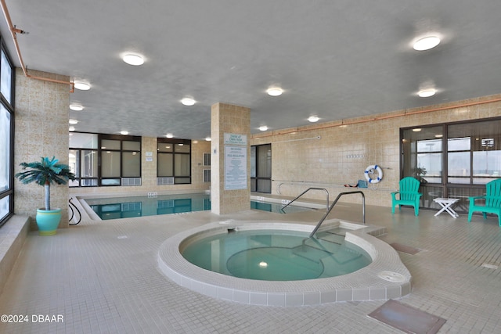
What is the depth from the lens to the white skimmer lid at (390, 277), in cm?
235.5
